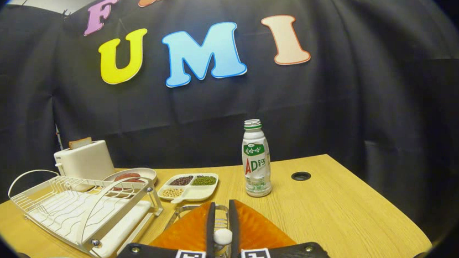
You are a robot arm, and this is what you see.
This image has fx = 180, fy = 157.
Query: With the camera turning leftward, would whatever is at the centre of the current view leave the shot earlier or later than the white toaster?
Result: Earlier
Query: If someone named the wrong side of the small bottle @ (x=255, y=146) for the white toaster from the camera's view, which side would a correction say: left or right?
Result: Left
